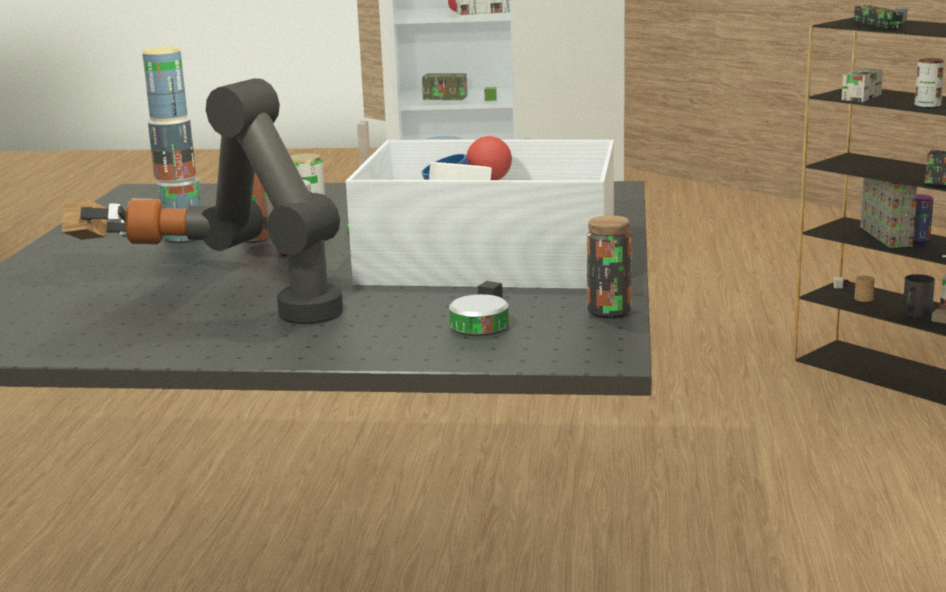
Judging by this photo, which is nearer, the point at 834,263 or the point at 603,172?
the point at 603,172

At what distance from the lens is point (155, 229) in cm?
209.9

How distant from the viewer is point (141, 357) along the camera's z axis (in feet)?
5.871

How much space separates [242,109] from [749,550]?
158.5 centimetres

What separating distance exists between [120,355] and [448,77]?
7.252 feet

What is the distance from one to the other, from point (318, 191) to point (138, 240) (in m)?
0.404

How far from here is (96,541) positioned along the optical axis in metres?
2.957

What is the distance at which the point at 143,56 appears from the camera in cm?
223.4

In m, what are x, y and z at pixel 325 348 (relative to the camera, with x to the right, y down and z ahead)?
(-0.206, 0.073, 1.798)

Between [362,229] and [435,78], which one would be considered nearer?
[362,229]

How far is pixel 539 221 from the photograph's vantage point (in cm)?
198.1

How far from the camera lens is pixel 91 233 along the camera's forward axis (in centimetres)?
211.2

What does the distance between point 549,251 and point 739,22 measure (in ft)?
12.737

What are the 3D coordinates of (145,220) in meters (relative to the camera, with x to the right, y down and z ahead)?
(-0.532, -0.122, 2.093)

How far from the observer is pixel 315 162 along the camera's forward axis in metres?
2.382

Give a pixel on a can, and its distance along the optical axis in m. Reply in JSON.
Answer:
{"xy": [479, 314], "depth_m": 1.810}

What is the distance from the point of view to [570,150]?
223.7 cm

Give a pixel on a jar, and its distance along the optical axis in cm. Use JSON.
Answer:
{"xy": [609, 266], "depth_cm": 184.1}

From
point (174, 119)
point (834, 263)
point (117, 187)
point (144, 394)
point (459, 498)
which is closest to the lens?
point (174, 119)
